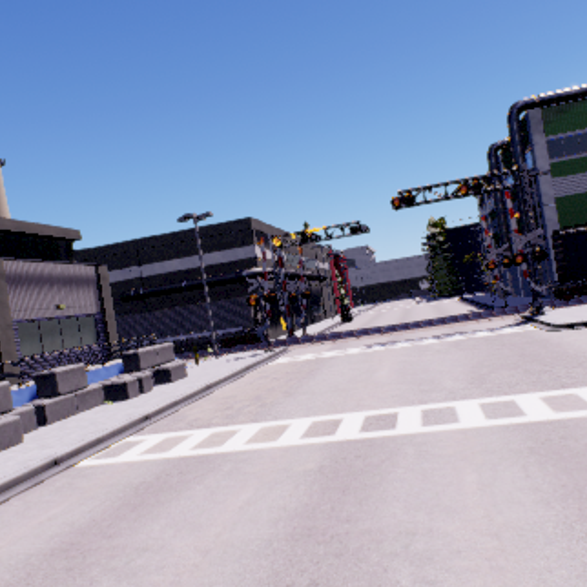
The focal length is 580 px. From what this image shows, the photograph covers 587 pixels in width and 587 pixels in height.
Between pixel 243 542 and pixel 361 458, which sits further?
pixel 361 458

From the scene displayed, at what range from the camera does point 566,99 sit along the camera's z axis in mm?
46305

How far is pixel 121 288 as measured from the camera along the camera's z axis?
53520 millimetres

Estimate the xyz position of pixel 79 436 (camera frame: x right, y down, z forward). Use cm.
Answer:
(-631, 424, 1693)

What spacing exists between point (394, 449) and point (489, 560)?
5063mm

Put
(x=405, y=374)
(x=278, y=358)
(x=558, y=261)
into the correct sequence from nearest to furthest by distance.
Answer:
1. (x=405, y=374)
2. (x=278, y=358)
3. (x=558, y=261)

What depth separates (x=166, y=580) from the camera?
7133mm

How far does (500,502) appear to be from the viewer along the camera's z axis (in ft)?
26.5

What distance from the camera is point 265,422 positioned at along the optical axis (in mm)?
16283

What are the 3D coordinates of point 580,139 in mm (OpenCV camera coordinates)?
(21984, -11709, 45446)

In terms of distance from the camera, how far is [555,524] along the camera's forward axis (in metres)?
7.14

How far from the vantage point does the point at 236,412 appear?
18494 millimetres

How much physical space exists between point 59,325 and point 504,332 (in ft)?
72.3

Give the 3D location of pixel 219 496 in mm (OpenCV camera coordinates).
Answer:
(-1307, 3593, 10155)

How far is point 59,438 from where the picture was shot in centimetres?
1715

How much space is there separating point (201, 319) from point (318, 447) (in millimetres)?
35295

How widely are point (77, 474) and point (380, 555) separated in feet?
29.1

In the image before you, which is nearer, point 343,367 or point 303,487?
point 303,487

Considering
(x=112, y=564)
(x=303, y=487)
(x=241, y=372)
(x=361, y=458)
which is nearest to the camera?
(x=112, y=564)

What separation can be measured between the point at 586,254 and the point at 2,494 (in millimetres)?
39265

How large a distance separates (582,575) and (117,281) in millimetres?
51568

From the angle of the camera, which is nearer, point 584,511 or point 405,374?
point 584,511

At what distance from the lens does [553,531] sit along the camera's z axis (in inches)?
274
